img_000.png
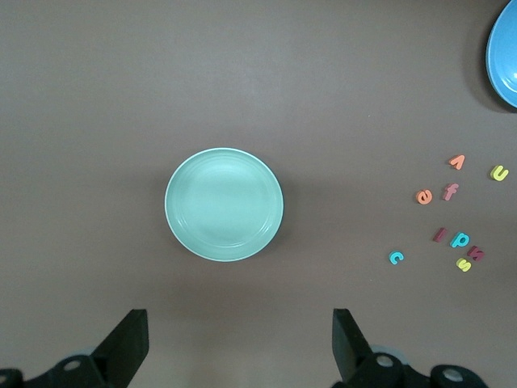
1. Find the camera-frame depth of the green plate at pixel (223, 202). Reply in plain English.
Somewhere near 54.3 centimeters.
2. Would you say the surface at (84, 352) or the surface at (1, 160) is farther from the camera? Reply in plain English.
The surface at (84, 352) is the more distant one.
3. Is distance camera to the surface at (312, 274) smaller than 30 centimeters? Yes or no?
No.
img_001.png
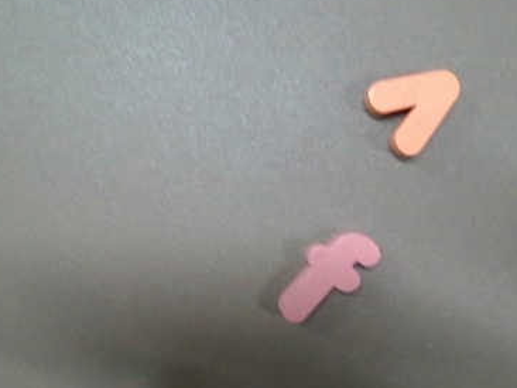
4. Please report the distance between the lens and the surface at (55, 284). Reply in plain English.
It's roughly 16.0 centimeters from the lens.
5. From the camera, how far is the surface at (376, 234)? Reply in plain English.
I'd say 16.3 centimeters.
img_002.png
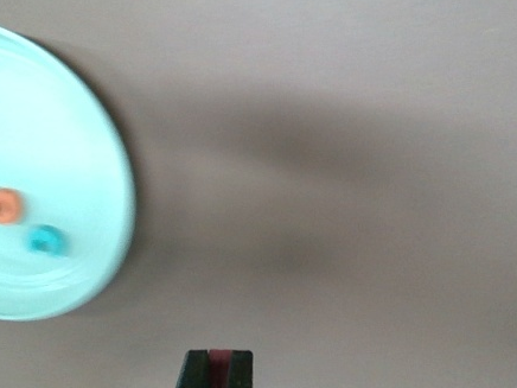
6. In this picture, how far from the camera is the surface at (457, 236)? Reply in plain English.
Its depth is about 29.4 centimeters.
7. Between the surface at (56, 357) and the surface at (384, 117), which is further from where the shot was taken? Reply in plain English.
My answer is the surface at (56, 357).
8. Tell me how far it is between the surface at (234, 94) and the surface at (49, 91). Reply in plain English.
Somewhere around 11.4 centimeters.
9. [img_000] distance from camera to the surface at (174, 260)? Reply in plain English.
Approximately 56.7 centimeters.
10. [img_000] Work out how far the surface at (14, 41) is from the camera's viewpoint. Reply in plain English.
Its depth is about 47.4 centimeters.
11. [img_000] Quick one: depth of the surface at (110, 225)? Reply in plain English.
The camera is 54.7 centimeters from the surface at (110, 225).
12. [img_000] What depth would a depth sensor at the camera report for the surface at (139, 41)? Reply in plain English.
Around 48.1 centimeters.
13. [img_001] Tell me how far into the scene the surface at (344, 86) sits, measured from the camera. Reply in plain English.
The camera is 16.3 centimeters from the surface at (344, 86).
